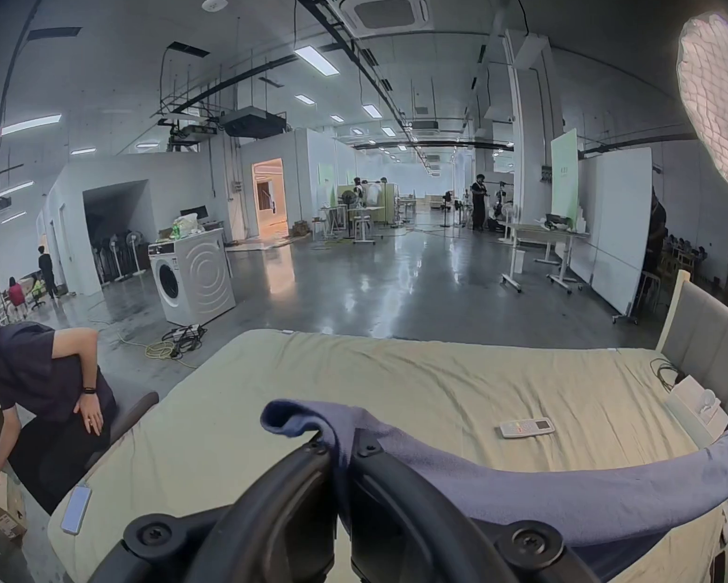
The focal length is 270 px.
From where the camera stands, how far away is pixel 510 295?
8.727 ft

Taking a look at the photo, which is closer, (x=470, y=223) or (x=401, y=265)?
(x=401, y=265)

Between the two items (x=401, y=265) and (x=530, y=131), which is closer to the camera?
(x=401, y=265)

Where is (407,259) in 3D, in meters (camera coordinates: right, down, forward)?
(0.695, -0.512, 4.164)

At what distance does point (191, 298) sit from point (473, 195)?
6452 millimetres

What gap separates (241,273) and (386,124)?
561.1 centimetres

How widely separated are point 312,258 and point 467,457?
435.8 cm

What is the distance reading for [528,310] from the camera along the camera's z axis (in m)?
2.281

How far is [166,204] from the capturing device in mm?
5317

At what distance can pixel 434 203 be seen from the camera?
644.5 cm

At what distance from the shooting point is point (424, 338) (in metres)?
1.919

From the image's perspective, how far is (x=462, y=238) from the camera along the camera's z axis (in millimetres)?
5613

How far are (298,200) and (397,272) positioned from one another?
14.521 feet

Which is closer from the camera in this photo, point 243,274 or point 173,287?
point 173,287

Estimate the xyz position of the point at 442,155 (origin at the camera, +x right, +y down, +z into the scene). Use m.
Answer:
(2.027, -3.553, 6.203)

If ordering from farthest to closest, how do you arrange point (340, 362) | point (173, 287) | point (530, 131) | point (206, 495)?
point (530, 131), point (173, 287), point (340, 362), point (206, 495)

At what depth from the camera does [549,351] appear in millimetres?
841

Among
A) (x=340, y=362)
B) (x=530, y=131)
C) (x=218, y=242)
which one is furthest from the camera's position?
(x=530, y=131)

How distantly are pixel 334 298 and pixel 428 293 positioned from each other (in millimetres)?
1000

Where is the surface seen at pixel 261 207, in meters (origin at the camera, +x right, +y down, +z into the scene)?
(-2.934, -2.474, 7.101)

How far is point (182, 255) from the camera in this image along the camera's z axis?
6.288 ft

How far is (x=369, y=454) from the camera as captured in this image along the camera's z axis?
0.076 m

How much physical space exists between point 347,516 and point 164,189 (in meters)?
7.664
